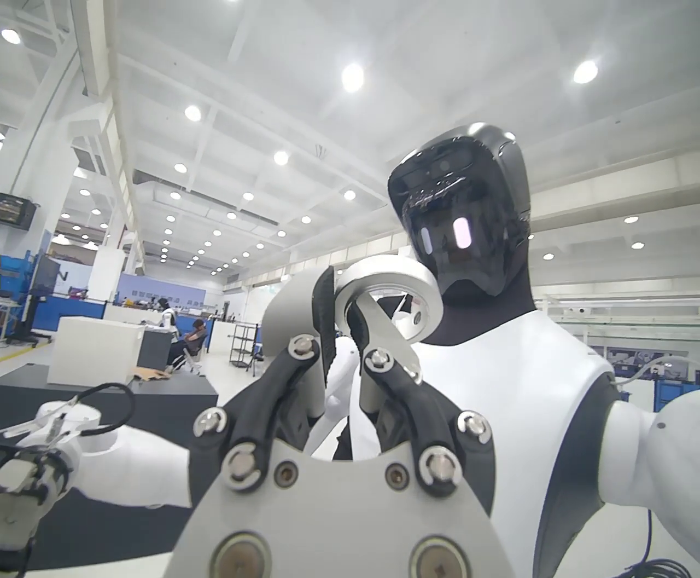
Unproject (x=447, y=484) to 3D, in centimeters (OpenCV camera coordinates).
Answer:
(2.4, 4.2, 5.5)

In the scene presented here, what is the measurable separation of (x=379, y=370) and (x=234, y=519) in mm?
52

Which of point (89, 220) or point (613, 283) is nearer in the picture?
point (613, 283)

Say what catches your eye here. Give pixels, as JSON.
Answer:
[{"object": "large silvery metal ring", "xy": [383, 270]}]

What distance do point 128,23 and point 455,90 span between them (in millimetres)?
4375

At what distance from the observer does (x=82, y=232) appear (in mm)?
6260

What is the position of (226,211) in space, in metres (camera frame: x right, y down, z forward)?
(-2.972, -2.122, 6.767)

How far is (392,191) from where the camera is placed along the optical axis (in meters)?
0.371

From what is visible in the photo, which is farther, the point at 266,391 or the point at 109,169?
the point at 109,169

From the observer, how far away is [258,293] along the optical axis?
23.578ft

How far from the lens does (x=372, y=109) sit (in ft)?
12.413

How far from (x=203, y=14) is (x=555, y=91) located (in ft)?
14.624

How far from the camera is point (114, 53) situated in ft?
11.000

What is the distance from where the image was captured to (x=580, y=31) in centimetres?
239.7

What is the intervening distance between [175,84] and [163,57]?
36.5 cm

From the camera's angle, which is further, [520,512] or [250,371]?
[250,371]

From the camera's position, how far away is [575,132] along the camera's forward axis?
3439mm

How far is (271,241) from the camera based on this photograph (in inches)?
294.37
